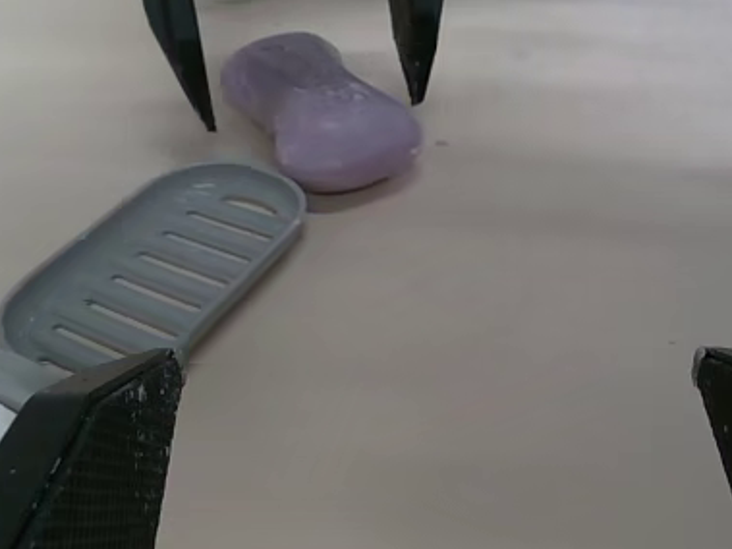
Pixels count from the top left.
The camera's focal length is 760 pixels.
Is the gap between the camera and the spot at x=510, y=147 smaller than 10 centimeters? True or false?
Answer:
False.
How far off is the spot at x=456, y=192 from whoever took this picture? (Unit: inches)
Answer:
About 9.4 inches.
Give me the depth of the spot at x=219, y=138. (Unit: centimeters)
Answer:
About 26.9 centimeters.
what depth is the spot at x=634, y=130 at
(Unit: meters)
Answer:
About 0.262 meters.
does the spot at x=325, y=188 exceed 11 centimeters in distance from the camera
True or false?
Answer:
True.
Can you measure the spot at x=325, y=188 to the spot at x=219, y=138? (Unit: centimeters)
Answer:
About 5.6 centimeters.
